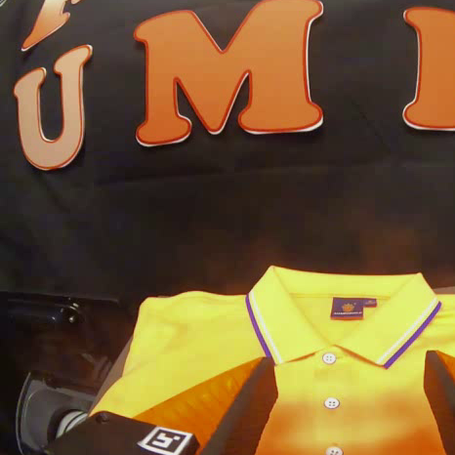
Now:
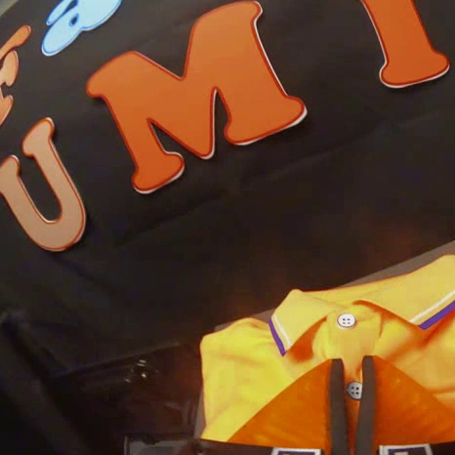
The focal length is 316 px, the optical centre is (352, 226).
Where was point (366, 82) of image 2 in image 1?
[388, 113]
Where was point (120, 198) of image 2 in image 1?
[119, 142]
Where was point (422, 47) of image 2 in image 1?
[454, 95]
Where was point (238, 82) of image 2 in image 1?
[271, 73]
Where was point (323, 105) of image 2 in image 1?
[339, 121]
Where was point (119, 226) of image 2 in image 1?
[108, 167]
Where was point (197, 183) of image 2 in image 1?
[195, 153]
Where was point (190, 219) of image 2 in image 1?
[175, 185]
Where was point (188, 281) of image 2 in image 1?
[148, 243]
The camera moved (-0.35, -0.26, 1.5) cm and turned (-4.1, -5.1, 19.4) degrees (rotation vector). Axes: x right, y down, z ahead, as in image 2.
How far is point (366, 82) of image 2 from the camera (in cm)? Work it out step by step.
In image 1: (388, 113)
Lens distortion: too large to triangulate
Estimated depth: about 53.3 cm
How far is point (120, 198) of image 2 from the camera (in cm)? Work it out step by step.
In image 1: (119, 142)
Lens distortion: too large to triangulate
Estimated depth: about 49.9 cm
